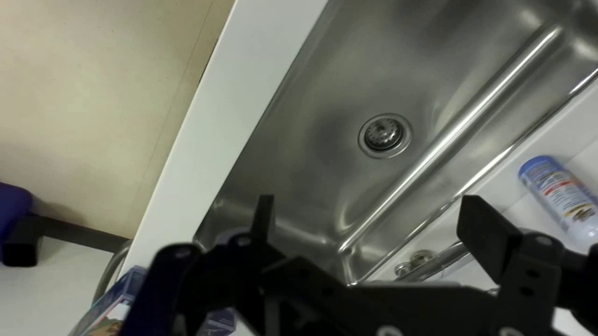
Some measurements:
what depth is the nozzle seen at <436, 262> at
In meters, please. Approximately 0.744 m.
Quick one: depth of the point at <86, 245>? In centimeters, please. I'd estimate 178.7 cm.
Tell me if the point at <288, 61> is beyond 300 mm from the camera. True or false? true
